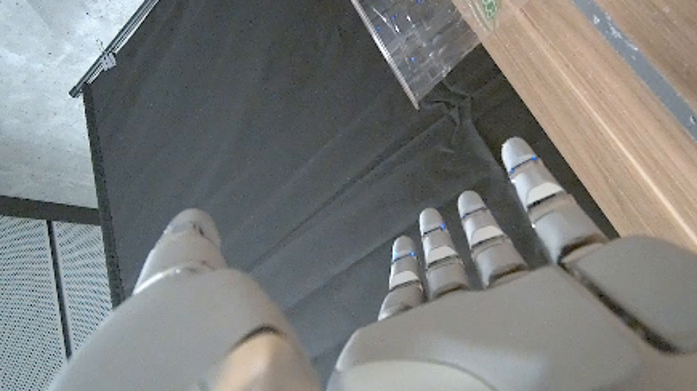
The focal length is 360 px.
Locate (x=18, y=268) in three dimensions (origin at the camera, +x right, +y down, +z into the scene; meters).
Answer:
(-1.130, 0.233, 1.366)

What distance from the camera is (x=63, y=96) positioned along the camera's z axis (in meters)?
1.24

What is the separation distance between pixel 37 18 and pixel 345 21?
2.948ft

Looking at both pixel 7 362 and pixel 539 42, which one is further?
pixel 7 362

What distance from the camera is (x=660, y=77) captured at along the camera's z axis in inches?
7.27

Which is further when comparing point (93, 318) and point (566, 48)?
point (93, 318)

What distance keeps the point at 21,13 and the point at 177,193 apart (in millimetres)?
666

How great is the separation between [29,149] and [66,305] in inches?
20.25

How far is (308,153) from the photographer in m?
0.65

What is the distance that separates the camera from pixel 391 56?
0.738 ft

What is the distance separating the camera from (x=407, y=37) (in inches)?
8.81

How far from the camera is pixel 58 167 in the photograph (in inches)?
56.81

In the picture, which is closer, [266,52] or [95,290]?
[266,52]

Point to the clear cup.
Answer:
(419, 23)

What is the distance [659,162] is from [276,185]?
0.56 meters

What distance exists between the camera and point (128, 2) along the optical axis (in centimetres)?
108.3

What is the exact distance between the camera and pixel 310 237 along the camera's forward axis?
605mm

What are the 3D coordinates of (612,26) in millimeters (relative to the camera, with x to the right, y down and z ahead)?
(160, -94, 201)
